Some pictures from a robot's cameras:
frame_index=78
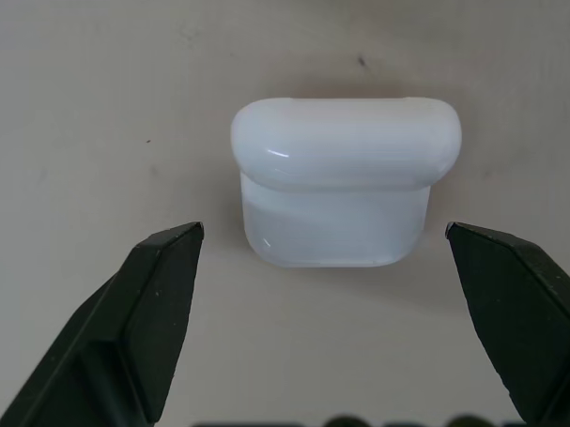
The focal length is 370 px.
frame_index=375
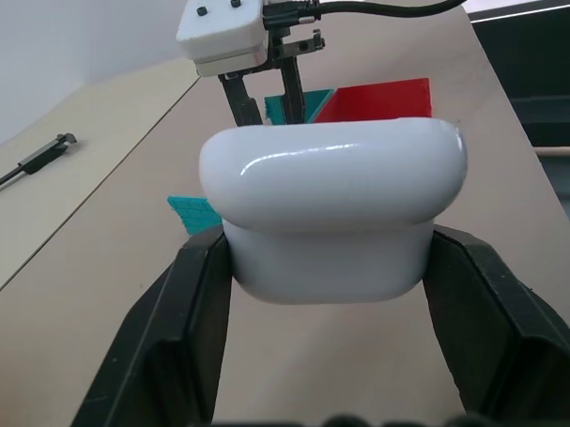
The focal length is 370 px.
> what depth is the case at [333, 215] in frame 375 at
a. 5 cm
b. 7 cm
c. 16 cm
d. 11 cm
b
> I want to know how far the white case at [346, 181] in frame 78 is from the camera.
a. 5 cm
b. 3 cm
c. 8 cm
c
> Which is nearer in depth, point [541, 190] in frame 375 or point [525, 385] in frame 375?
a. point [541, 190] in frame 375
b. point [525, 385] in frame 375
b
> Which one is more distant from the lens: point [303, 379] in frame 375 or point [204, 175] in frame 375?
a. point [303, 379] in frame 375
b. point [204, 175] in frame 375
a
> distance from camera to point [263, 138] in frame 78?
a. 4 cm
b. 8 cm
b
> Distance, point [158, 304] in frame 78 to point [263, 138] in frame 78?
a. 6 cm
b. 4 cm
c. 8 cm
b
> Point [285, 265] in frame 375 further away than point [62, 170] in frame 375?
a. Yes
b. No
b
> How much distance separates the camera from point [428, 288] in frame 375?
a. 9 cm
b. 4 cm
a
